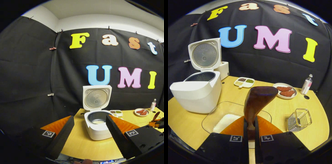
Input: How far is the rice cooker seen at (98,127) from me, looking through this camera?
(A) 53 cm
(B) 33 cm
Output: (B)
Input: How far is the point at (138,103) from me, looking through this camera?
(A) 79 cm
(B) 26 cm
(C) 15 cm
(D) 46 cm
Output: (A)
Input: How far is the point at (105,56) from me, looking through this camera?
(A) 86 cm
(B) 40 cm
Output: (A)
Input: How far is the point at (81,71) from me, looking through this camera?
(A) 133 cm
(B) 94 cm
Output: (B)
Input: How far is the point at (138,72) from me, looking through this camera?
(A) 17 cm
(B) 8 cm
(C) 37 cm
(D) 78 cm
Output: (D)
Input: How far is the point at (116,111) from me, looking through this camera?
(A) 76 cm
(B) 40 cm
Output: (A)
